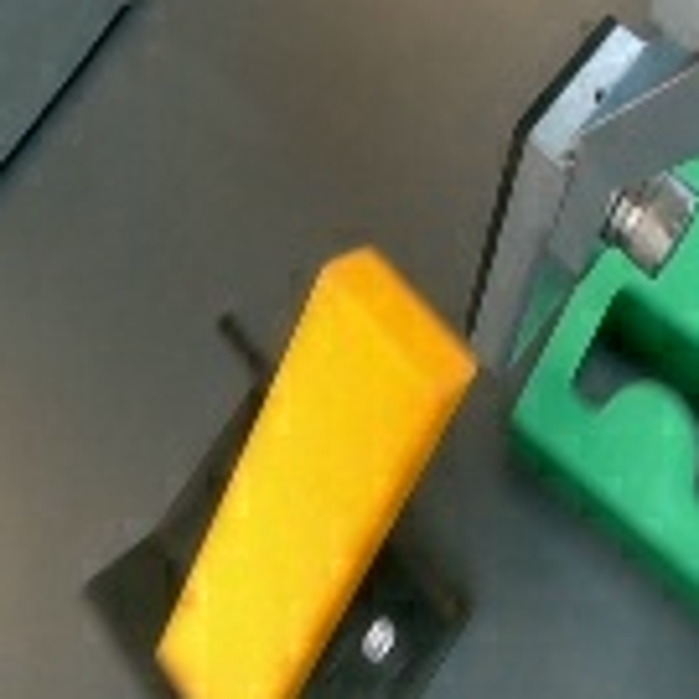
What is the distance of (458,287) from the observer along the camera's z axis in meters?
0.373

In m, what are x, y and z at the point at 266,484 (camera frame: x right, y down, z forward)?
(-0.029, 0.035, 0.283)

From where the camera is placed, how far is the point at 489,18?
39.6 centimetres

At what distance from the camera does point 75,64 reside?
0.415 metres

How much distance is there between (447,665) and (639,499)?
3.78 inches

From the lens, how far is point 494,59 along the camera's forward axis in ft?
1.284

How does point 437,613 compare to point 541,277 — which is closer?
point 541,277

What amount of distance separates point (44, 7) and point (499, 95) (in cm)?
23.6

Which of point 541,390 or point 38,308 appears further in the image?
point 38,308

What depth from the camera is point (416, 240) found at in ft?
1.245

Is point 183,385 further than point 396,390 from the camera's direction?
Yes

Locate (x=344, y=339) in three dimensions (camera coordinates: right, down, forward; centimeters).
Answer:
(-0.2, -0.3, 25.5)

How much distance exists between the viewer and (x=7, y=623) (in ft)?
1.218

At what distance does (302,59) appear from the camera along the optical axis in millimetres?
405

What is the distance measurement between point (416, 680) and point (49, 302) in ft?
0.730

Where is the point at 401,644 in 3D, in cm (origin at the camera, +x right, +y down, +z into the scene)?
(2.1, 9.0, 34.1)

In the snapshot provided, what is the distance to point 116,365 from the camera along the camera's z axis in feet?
1.273

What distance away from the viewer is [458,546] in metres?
0.352

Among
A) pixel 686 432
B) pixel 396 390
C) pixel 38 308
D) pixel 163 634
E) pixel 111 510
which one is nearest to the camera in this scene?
pixel 396 390

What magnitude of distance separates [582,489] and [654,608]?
5.3cm

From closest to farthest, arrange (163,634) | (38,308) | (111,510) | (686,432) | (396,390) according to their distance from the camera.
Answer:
(396,390) → (686,432) → (163,634) → (111,510) → (38,308)

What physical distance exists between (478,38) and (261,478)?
0.207 meters

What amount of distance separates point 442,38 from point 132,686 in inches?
10.66
